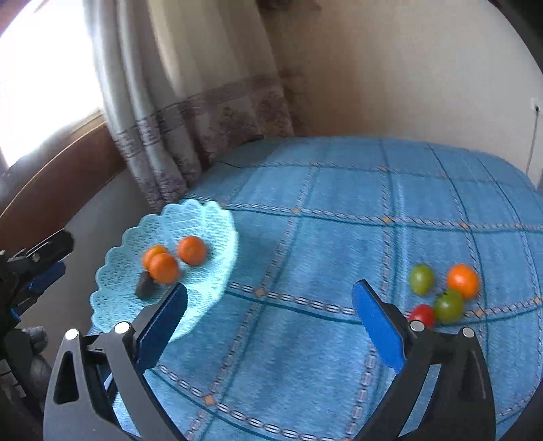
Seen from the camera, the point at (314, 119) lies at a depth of 39.8 inches.
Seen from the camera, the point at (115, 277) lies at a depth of 9.1 inches.
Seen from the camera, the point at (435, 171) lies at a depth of 11.4 inches.
